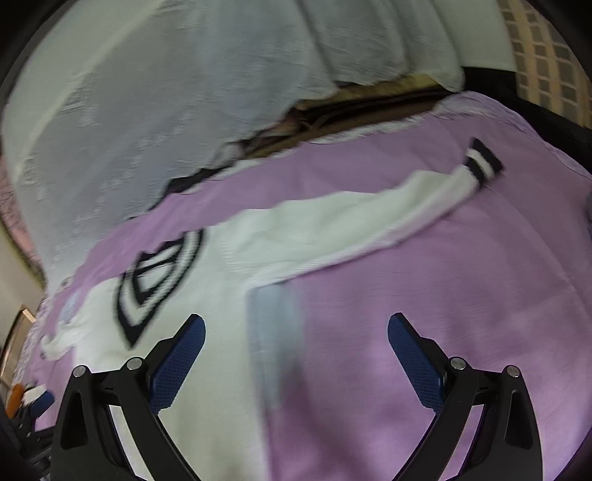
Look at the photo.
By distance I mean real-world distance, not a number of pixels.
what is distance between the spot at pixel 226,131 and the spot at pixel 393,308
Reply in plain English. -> It's about 59.0 centimeters.
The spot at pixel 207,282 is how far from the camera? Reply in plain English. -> 24.8 centimeters, roughly.
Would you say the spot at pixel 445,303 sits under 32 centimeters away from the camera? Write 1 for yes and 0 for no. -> 1
